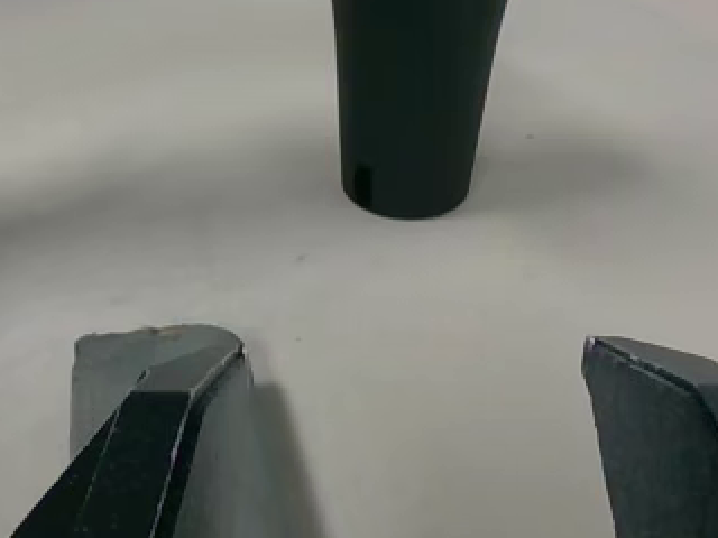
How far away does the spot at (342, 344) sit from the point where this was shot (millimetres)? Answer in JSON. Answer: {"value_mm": 315}
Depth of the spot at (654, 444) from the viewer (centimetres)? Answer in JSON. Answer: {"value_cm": 8.6}
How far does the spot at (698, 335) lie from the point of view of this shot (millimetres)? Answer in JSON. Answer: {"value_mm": 327}
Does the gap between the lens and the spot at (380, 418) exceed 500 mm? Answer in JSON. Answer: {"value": false}
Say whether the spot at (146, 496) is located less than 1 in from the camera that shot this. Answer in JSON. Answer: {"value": false}
